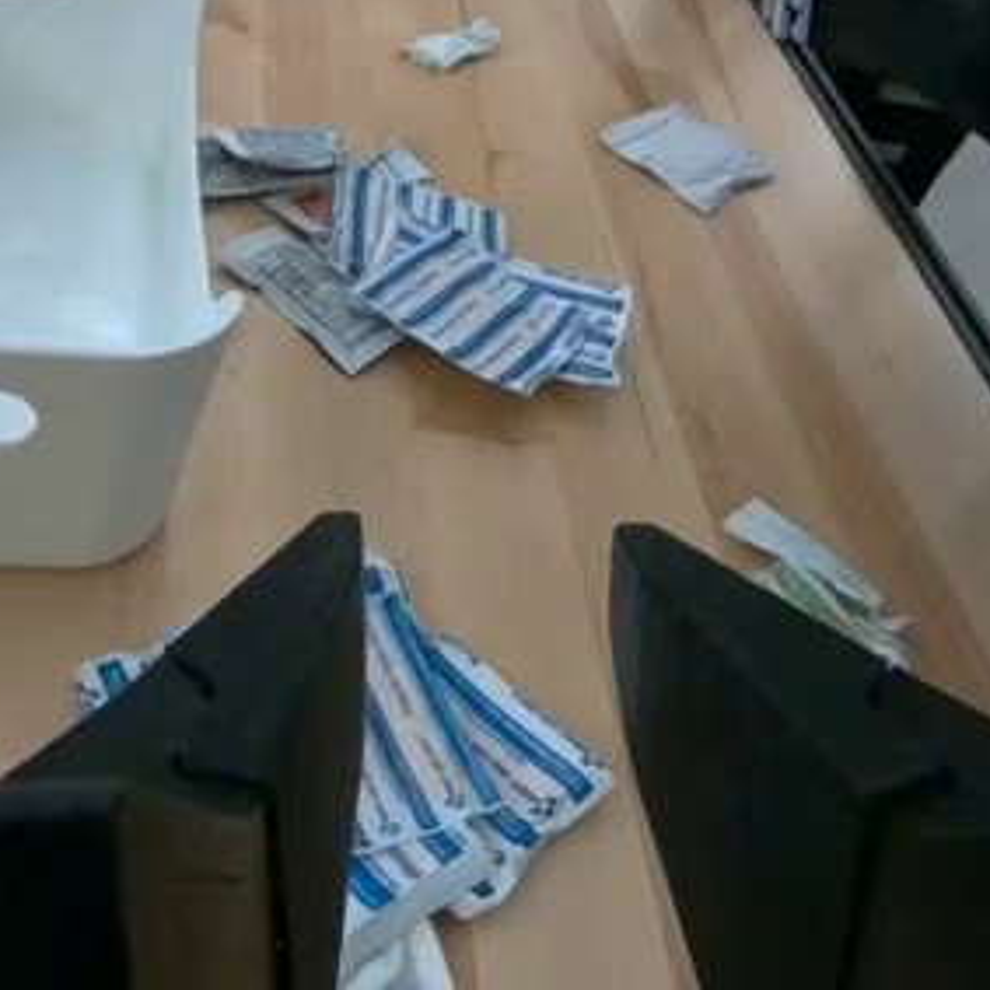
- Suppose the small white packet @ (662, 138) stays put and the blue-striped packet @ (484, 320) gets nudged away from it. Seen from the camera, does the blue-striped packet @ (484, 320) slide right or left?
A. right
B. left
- B
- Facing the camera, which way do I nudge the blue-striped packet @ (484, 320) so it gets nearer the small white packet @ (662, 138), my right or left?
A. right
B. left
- B
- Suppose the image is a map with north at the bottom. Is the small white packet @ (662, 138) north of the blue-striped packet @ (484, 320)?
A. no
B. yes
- A
